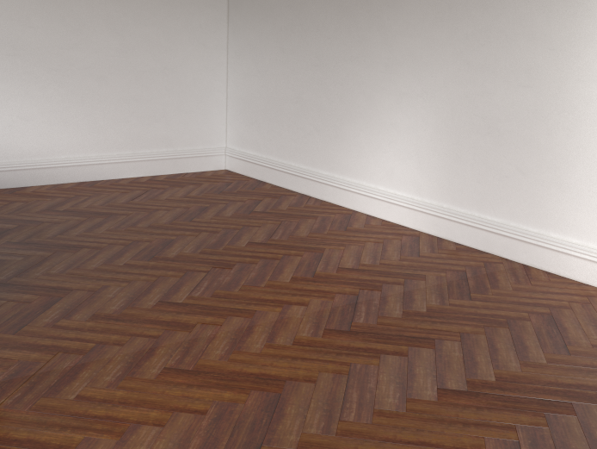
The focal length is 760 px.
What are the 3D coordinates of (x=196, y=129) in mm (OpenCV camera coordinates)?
(-1085, -1001, 8165)

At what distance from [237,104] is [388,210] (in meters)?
2.50

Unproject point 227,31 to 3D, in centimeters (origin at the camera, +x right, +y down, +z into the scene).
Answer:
(-75, -201, 814)

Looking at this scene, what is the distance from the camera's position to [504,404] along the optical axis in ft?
10.7

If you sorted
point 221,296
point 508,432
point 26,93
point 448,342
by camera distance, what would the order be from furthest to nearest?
point 26,93, point 221,296, point 448,342, point 508,432

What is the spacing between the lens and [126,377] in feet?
11.0

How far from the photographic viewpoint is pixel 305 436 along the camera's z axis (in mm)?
2929

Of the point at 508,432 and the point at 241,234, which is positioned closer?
the point at 508,432

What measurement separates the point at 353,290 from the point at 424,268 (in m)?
0.74

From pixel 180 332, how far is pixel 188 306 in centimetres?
38

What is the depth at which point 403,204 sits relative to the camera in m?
6.26

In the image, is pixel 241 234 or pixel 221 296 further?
pixel 241 234

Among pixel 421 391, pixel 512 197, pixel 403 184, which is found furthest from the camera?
pixel 403 184

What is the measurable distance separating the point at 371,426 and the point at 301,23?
487 cm

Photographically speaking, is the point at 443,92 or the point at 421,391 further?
the point at 443,92

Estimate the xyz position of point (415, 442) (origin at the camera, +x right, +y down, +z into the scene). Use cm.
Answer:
(45, 84, 292)

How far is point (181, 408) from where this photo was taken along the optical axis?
3.10 metres

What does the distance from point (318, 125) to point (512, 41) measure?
7.24 feet

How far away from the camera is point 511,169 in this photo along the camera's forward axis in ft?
17.7

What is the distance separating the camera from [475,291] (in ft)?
15.5

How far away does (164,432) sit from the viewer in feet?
9.54

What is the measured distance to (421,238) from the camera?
5936mm

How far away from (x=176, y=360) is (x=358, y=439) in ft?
3.42
